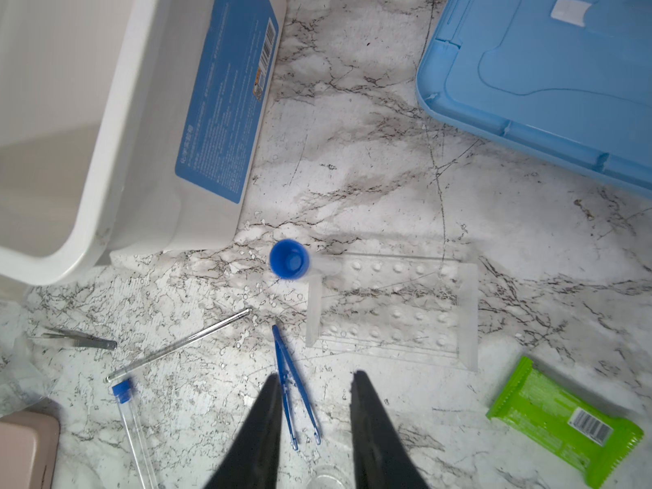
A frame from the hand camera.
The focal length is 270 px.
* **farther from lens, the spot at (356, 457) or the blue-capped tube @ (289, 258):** blue-capped tube @ (289, 258)
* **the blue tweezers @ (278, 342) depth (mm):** 270
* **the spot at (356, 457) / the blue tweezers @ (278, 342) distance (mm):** 190
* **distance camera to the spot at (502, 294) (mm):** 243
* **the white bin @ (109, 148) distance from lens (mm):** 121
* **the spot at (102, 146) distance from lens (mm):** 121
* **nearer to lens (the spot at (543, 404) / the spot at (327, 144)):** spot at (543, 404)
